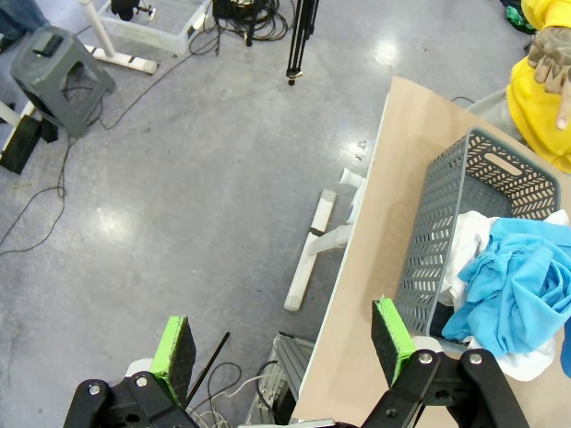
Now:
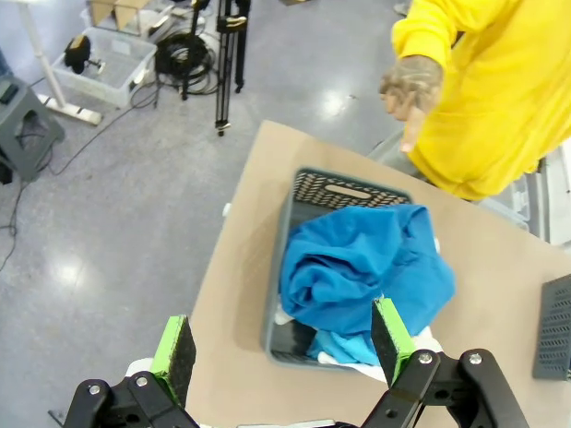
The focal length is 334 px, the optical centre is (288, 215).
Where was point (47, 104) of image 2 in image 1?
[94, 55]
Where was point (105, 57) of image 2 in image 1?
[156, 3]
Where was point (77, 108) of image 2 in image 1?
[128, 57]
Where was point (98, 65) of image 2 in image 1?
[149, 12]
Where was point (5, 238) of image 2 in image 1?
[52, 200]
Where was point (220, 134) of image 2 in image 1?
[291, 83]
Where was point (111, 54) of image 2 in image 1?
[162, 0]
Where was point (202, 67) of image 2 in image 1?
[265, 12]
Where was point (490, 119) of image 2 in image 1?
out of view
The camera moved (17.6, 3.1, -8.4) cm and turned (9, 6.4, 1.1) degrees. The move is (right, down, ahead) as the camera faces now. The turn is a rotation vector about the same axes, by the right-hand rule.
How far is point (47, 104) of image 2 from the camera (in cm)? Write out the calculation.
In image 1: (94, 55)
Lens distortion: too large to triangulate
Depth by eye ~ 143.4 cm
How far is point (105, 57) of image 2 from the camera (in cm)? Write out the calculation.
In image 1: (156, 3)
Lens distortion: too large to triangulate
Depth by eye ~ 162.4 cm
